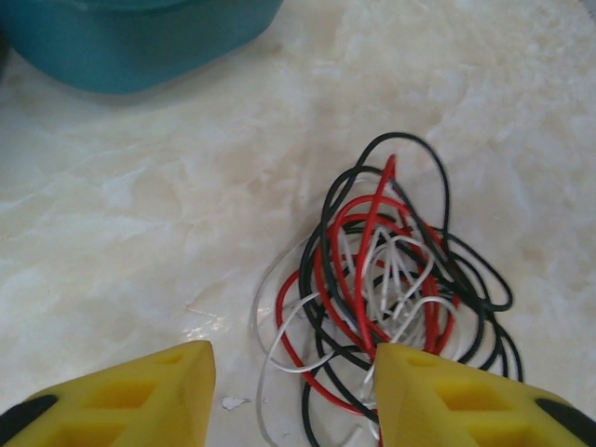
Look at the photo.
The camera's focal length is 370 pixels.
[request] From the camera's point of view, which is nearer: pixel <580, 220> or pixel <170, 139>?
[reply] Pixel <170, 139> is the nearer one.
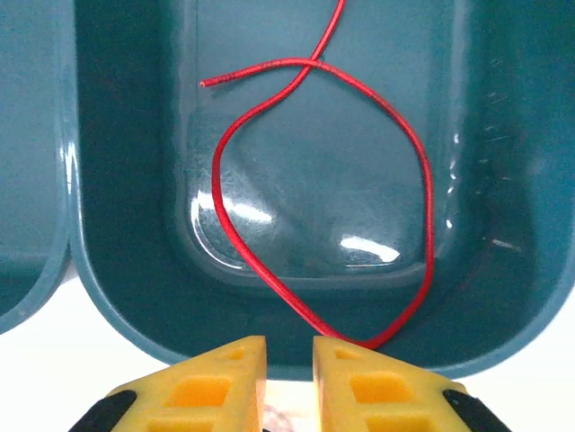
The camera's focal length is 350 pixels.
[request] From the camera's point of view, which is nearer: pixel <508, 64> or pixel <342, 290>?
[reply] Pixel <508, 64> is the nearer one.
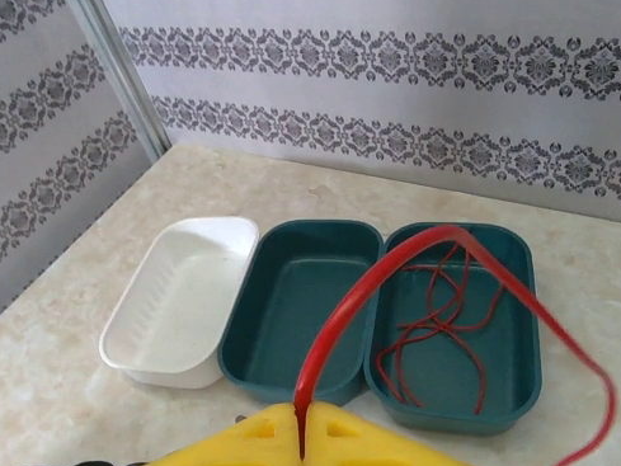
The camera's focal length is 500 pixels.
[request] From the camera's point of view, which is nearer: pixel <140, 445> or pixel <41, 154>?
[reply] Pixel <140, 445> is the nearer one.
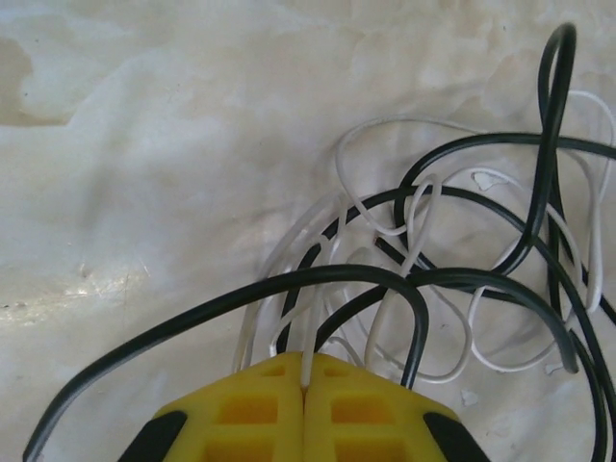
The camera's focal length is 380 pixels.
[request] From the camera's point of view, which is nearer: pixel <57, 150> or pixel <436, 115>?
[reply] Pixel <57, 150> is the nearer one.
